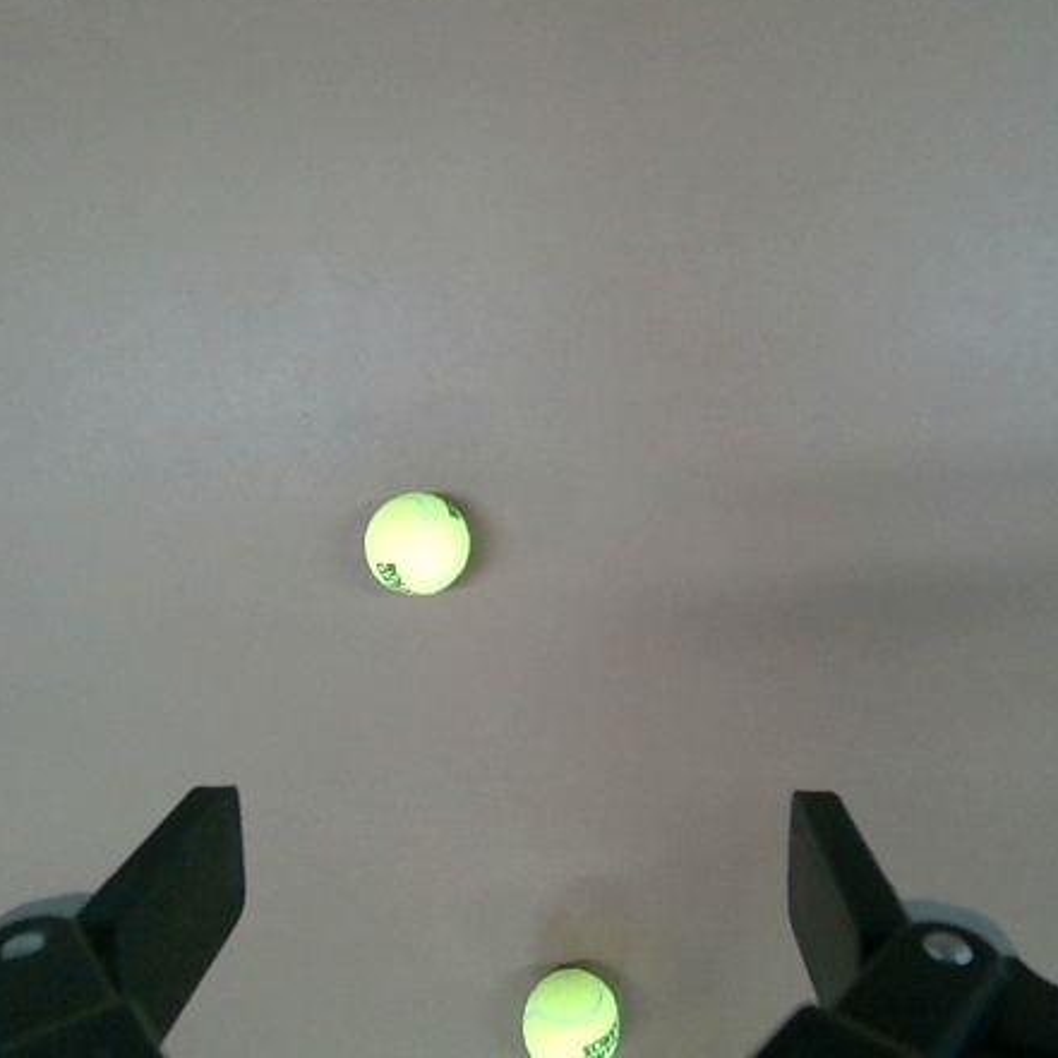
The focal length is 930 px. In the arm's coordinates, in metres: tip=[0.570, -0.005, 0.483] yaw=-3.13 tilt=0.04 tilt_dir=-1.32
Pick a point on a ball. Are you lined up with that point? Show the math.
Ball: at (418, 536)
Where the gripper would land: (567, 549)
Offset right in the picture ≈ -0.094 m
Offset up in the picture ≈ 0.017 m
Picture right, in the arm's axes = (cos(yaw), sin(yaw)) = (cos(-3.13), sin(-3.13)) = (-1.000, -0.012)
Picture up, in the arm's axes = (-sin(yaw), cos(yaw)) = (0.012, -1.000)
Move = offset right * picture right + offset up * picture up = -0.094 * (-1.000, -0.012) + 0.017 * (0.012, -1.000) = (0.094, -0.016) m
Goal = tip + move = (0.570, -0.005) + (0.094, -0.016) = (0.664, -0.021) m
Length of the move = sqrt(0.094^2 + (-0.016)^2) = 0.095 m
Lined up (within 0.02 m)? 0.095 >= 0.02, so no
